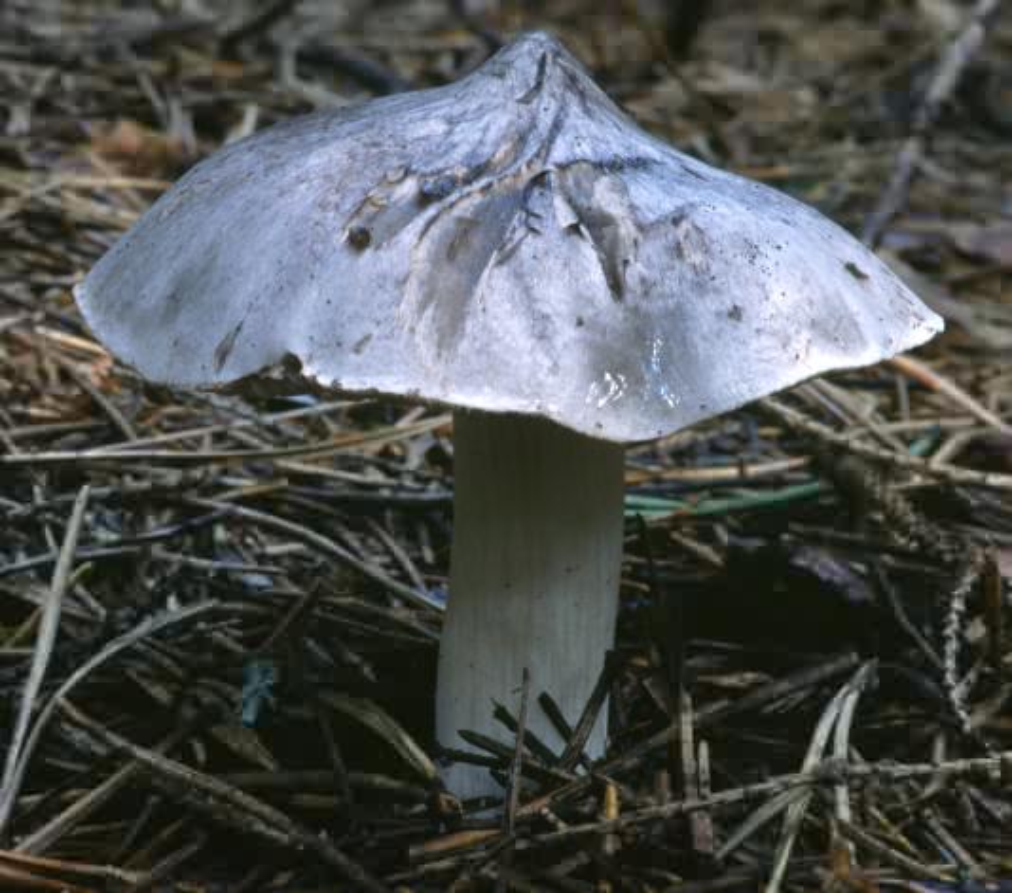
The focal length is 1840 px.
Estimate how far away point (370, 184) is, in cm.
15.3
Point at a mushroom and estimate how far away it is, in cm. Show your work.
Location: (501, 323)
Edges: (129, 232), (925, 338)
Size in pixels = sqrt((925 - 129)^2 + (338 - 232)^2) = 803 px
Physical size ≈ 6.6 cm
Distance = focal length * physical size / size in pixels = 1840 * 6.6 / 803 = 15.1 cm
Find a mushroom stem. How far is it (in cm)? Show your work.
Location: (527, 579)
Edges: (501, 791), (546, 423)
Size in pixels = sqrt((546 - 501)^2 + (791 - 423)^2) = 371 px
Physical size ≈ 3.4 cm
Distance = focal length * physical size / size in pixels = 1840 * 3.4 / 371 = 16.9 cm
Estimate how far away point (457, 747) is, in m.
0.172
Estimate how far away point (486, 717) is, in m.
0.170
